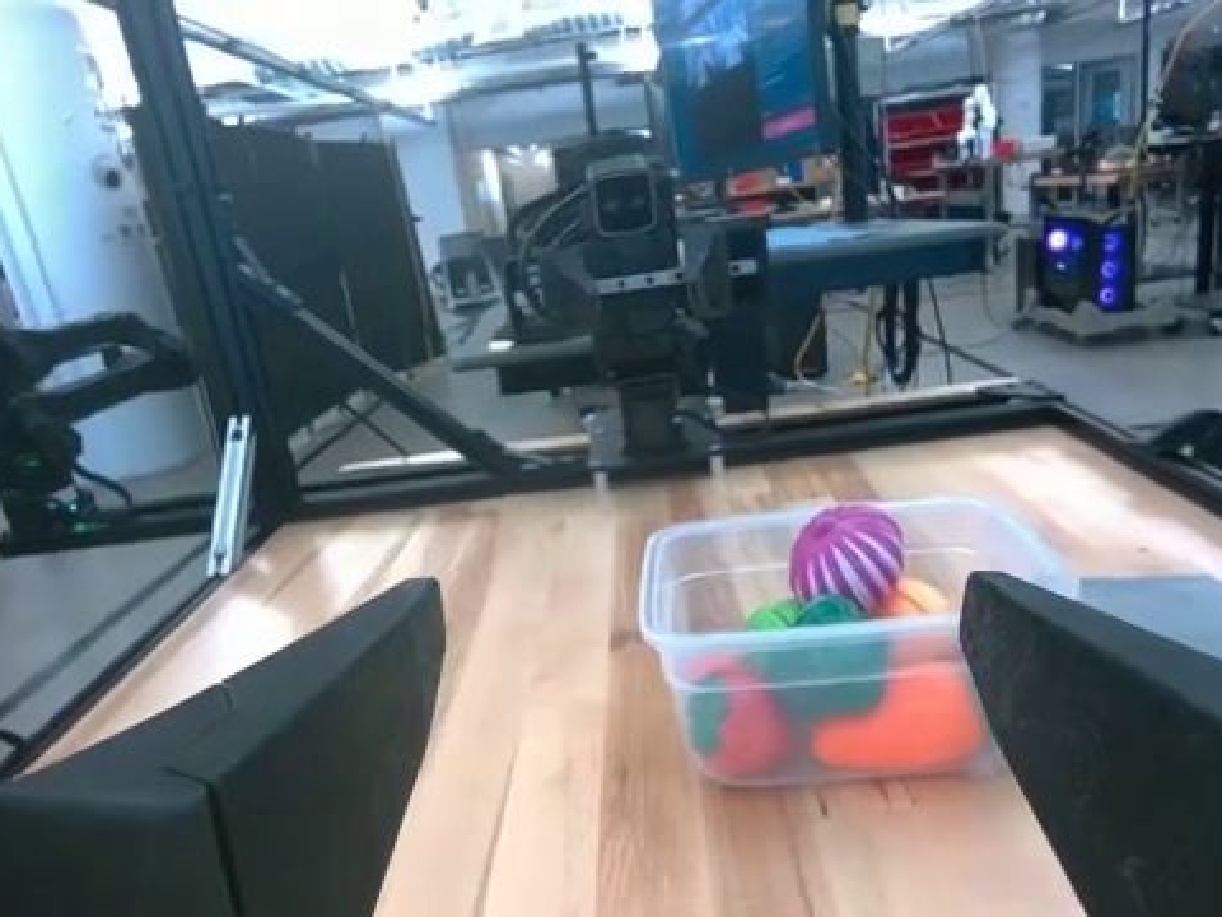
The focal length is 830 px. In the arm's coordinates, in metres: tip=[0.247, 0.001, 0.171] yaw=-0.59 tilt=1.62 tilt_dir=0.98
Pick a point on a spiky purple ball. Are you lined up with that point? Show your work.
Spiky purple ball: pixel (846, 559)
Where the gripper would land if it went straight down: below the picture
Gap right in the picture ≈ 0.078 m
Gap up in the picture ≈ 0.241 m
Picture right, in the arm's axes = (cos(yaw), sin(yaw)) = (cos(-0.59), sin(-0.59)) = (0.831, -0.556)
Picture up, in the arm's axes = (-sin(yaw), cos(yaw)) = (0.556, 0.831)
Move = gap right * picture right + gap up * picture up = 0.078 * (0.831, -0.556) + 0.241 * (0.556, 0.831) = (0.199, 0.157) m
Goal = tip + move = (0.247, 0.001) + (0.199, 0.157) = (0.446, 0.158) m
Length of the move = sqrt(0.199^2 + 0.157^2) = 0.253 m
Lined up (within 0.02 m)? 0.253 >= 0.02, so no
